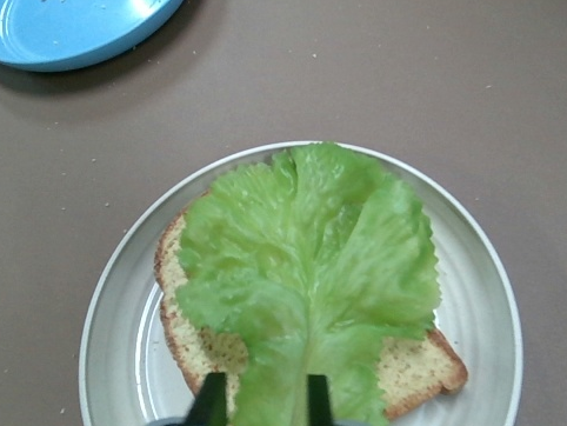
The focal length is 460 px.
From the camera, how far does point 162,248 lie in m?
0.23

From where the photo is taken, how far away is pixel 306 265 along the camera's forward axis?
0.660ft

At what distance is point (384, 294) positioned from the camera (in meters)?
0.19

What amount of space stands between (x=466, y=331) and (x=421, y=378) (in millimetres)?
31

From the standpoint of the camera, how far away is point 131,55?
0.35 m

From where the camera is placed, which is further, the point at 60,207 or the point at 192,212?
the point at 60,207

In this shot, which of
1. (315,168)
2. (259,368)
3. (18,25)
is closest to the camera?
(259,368)

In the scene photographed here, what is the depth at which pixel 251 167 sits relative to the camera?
241 mm

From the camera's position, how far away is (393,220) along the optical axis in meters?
0.20

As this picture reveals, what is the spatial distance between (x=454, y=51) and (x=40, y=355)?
307 millimetres

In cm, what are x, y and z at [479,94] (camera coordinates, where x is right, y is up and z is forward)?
(11.9, 7.2, 27.5)

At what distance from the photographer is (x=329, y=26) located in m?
0.33

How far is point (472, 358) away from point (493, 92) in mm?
166

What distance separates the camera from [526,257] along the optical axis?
223 millimetres

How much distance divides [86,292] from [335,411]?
15.9 centimetres

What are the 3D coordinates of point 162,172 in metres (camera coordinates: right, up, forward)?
(-0.075, 0.025, 0.290)

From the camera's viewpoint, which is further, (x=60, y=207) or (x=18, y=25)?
(x=18, y=25)

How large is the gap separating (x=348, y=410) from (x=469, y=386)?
0.05 meters

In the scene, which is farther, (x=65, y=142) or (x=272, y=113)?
(x=65, y=142)

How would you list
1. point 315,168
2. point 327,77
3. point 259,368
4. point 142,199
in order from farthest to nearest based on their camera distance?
point 327,77 → point 142,199 → point 315,168 → point 259,368

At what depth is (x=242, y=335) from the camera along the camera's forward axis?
18.6 centimetres

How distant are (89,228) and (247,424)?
16.7cm

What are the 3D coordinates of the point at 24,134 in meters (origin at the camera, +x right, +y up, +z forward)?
(-0.183, 0.055, 0.328)
